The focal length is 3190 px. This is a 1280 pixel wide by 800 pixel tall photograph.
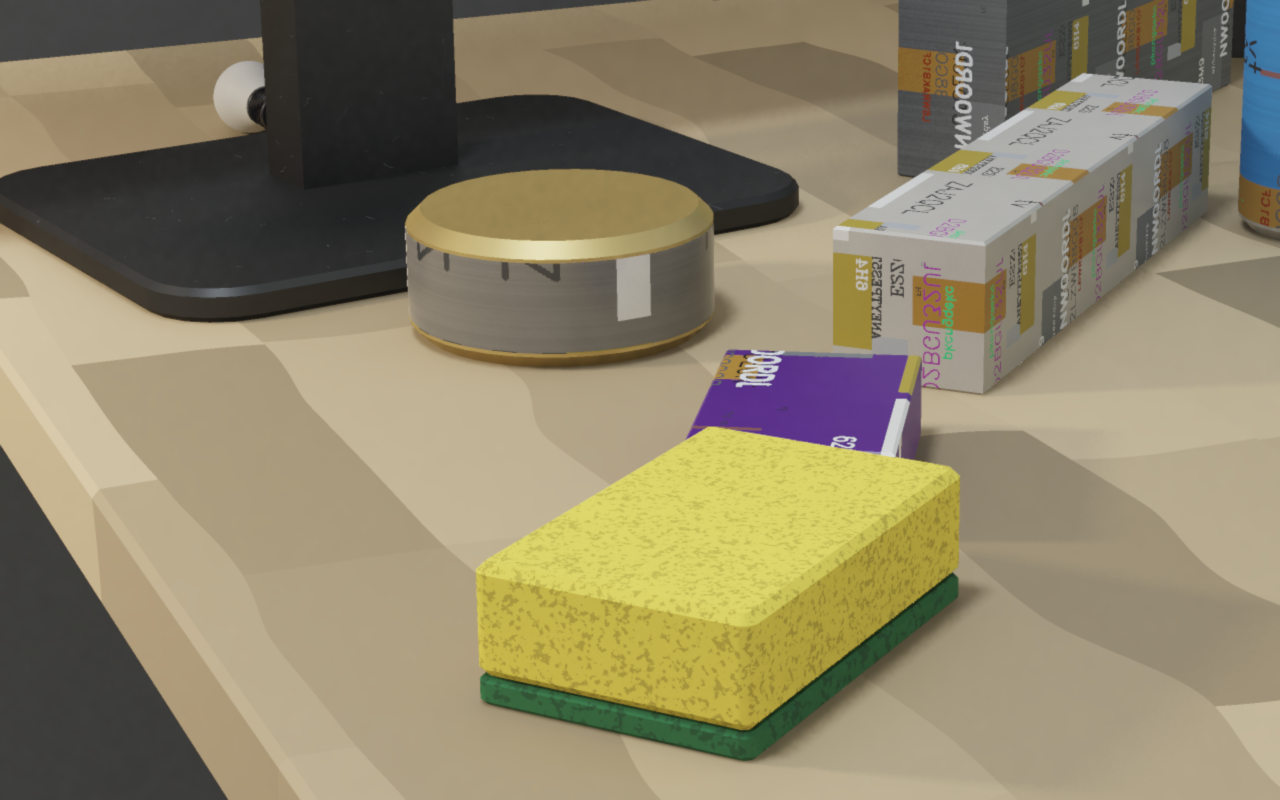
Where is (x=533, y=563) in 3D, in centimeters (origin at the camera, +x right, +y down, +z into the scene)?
(-2.1, 3.2, 63.4)

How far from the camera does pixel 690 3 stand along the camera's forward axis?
4.327ft

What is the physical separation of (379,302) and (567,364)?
0.280 feet

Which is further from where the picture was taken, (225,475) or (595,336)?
(595,336)

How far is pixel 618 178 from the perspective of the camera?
90.5 centimetres

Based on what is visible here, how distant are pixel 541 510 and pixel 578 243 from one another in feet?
0.378

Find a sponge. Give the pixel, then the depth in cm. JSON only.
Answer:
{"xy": [719, 590], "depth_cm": 61.8}

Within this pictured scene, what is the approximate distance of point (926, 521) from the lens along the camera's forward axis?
2.199 ft

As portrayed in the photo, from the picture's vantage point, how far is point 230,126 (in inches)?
43.74

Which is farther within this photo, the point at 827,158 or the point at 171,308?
the point at 827,158

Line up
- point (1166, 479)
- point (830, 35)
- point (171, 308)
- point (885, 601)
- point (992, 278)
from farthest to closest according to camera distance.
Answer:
point (830, 35) → point (171, 308) → point (992, 278) → point (1166, 479) → point (885, 601)

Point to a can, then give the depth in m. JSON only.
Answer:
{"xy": [560, 267], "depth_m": 0.841}

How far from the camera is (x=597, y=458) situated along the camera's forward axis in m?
0.784

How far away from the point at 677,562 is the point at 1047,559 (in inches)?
4.60

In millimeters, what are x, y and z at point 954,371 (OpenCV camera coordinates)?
(81, -7, 826)

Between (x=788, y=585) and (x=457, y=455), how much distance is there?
184 millimetres

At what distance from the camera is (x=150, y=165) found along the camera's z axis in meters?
1.032

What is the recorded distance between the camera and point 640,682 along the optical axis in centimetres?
62.1

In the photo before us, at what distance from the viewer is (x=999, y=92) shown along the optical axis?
1012 millimetres
